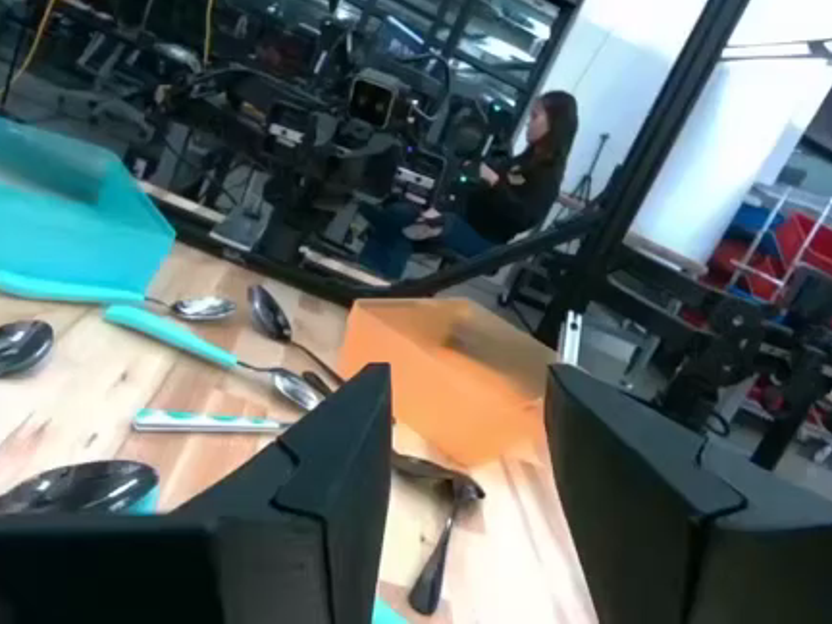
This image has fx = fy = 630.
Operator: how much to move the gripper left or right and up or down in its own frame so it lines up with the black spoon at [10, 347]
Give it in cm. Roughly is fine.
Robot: Move the gripper 26 cm left and 11 cm down.
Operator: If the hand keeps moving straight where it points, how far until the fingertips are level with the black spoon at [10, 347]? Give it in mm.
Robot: The black spoon at [10, 347] is 247 mm ahead.
